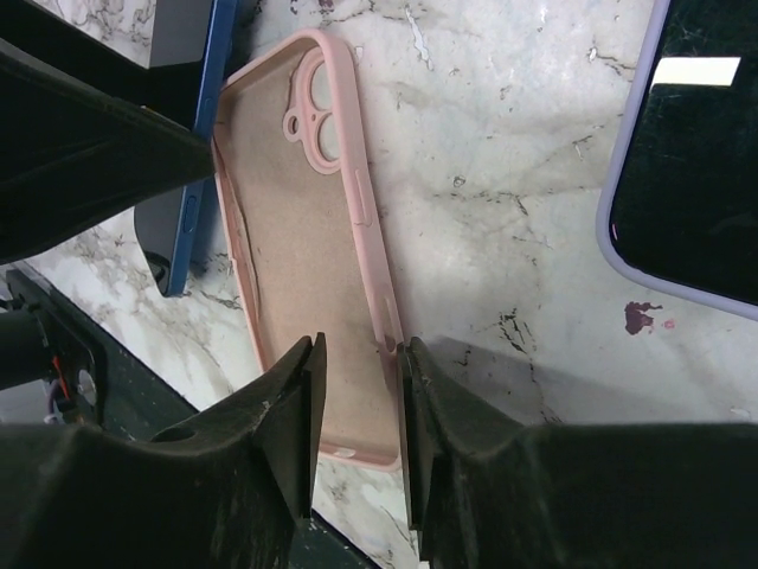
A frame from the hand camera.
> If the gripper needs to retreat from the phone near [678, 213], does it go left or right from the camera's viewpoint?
Left.
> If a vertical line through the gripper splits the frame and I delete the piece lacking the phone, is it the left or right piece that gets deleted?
Left.
